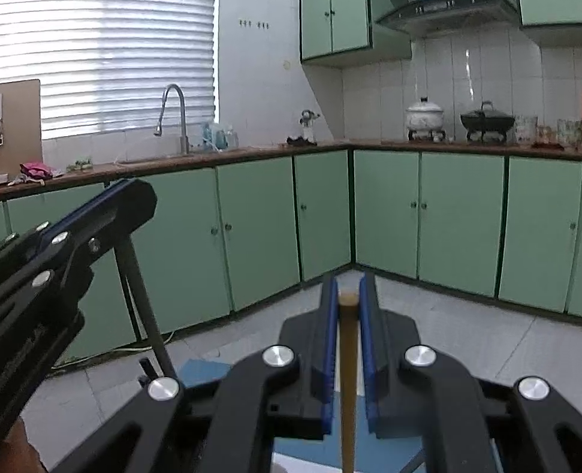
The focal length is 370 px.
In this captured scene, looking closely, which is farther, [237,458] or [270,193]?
[270,193]

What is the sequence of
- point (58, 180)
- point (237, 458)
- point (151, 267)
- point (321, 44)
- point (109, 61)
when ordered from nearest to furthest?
point (237, 458) → point (58, 180) → point (151, 267) → point (109, 61) → point (321, 44)

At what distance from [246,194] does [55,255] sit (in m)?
1.609

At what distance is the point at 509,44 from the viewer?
162.4 cm

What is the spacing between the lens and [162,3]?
5.653ft

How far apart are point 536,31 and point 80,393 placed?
8.270ft

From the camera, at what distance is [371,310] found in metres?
0.104

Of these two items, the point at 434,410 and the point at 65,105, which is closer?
the point at 434,410

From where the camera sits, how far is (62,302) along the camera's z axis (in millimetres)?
96

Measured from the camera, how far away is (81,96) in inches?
62.86

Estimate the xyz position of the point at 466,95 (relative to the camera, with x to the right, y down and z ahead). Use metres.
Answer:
(1.056, -0.854, 1.938)

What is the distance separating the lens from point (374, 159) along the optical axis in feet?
6.489

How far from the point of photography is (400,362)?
8.1cm

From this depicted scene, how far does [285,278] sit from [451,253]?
2.871 feet

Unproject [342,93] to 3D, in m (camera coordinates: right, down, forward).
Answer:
(0.385, -1.113, 2.701)

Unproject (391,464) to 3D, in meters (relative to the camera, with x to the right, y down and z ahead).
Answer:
(0.108, 0.282, 0.374)

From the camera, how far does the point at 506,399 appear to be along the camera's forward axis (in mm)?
67

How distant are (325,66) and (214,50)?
924 millimetres

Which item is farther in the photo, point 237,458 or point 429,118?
point 429,118

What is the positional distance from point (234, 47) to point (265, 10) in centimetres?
37.2

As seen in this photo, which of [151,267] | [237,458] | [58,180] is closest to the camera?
[237,458]

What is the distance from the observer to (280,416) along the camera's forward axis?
0.071 metres

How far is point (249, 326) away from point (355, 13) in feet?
6.174
